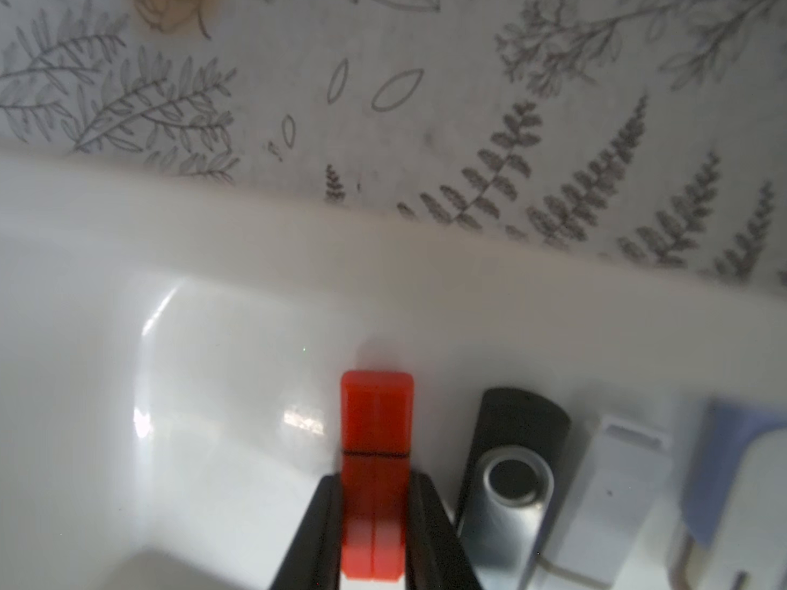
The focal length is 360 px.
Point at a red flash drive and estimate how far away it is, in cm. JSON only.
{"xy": [377, 397], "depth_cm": 8.5}
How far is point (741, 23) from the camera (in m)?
0.070
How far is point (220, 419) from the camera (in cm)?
10.0
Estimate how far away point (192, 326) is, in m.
0.095
